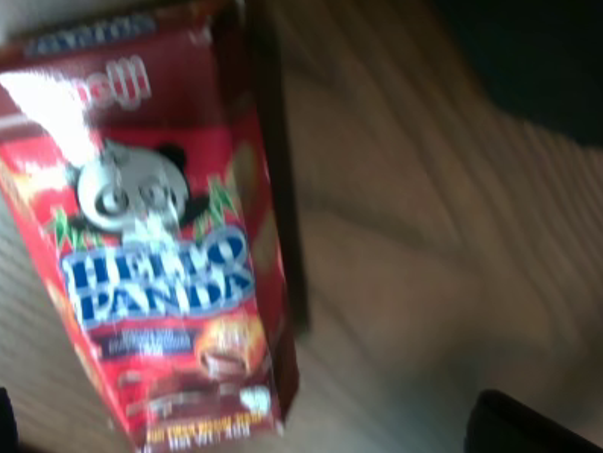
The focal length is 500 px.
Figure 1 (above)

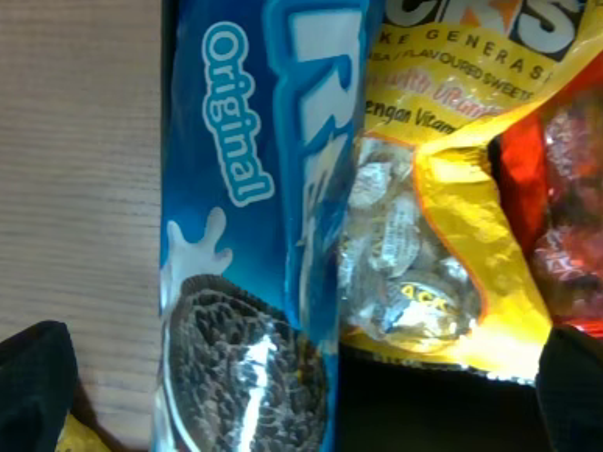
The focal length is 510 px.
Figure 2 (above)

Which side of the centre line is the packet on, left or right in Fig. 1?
left
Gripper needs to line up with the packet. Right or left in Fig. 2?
right
